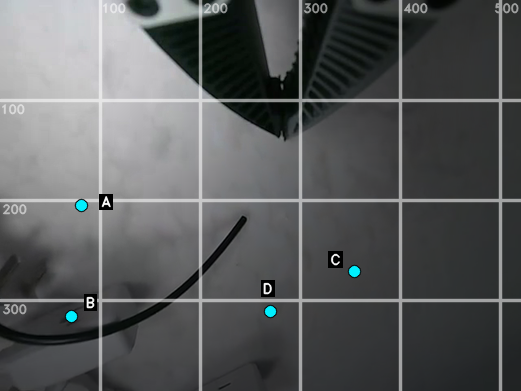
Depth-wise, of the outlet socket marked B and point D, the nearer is the outlet socket marked B.
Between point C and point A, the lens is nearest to point A.
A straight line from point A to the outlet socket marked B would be 44 millimeters long.
